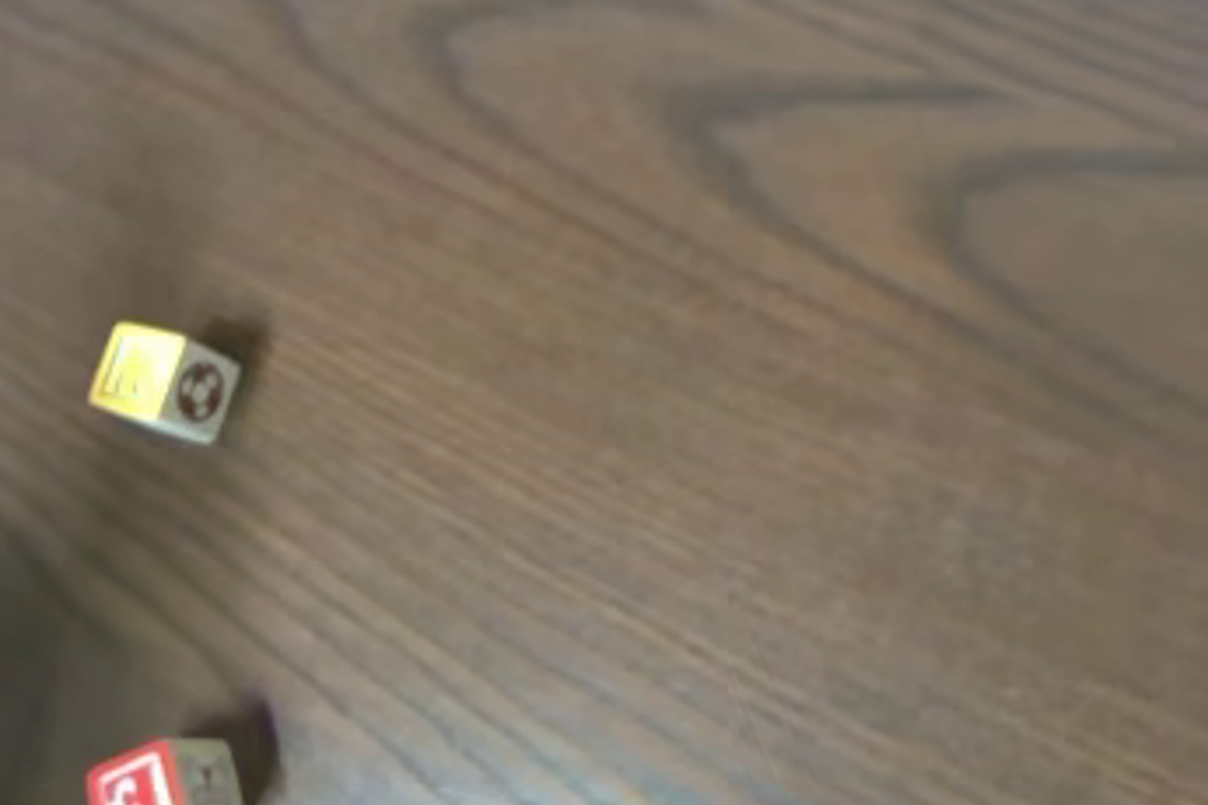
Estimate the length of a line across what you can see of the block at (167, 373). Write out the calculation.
Actual size ≈ 3.0 cm
Edge pixels: (149, 424), (181, 338)
Size in the image = sqrt((181 - 149)^2 + (424 - 338)^2) = 92 px
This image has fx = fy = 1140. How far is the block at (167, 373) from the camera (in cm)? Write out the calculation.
Distance = focal length * actual size / size in the image = 1140 * 3.0 / 92 = 37.2 cm
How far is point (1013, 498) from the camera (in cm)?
32.9
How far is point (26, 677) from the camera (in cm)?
39.8
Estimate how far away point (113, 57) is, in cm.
45.3
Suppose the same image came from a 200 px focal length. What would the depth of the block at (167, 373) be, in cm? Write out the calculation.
Distance = focal length * actual size / size in the image = 200 * 3.0 / 92 = 6.5 cm
